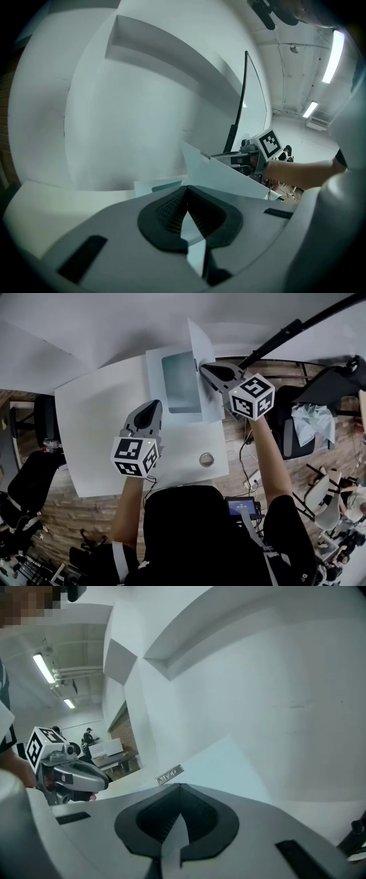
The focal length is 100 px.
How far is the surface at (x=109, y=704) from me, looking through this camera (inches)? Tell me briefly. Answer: The camera is 76.2 inches from the surface at (x=109, y=704).
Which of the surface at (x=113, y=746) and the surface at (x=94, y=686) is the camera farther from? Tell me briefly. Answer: I think the surface at (x=94, y=686).
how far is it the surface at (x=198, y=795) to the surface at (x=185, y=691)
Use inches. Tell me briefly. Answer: The distance is about 21.4 inches.
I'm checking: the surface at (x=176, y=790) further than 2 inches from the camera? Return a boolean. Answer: True
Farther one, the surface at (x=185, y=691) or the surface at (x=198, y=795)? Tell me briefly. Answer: It would be the surface at (x=185, y=691).
